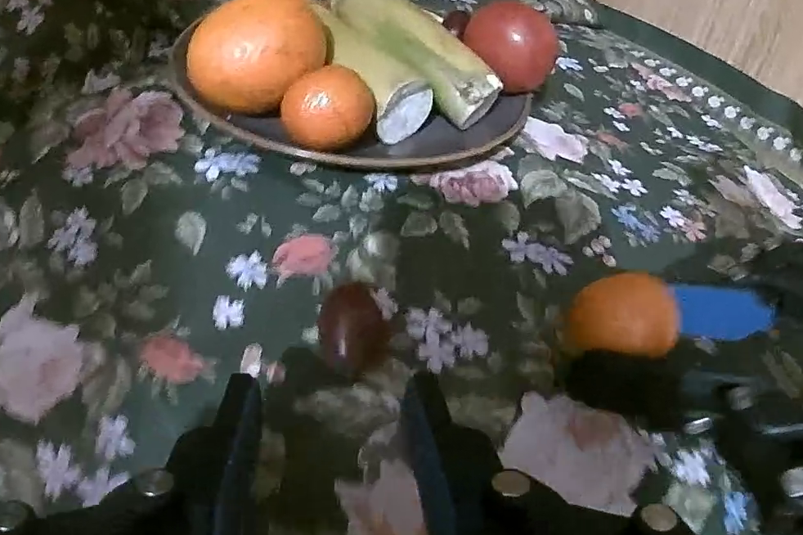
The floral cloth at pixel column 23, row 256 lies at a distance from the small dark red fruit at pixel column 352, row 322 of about 13.0 centimeters.
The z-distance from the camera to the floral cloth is 17.0 centimeters.
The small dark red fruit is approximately 2.2 centimeters in width.
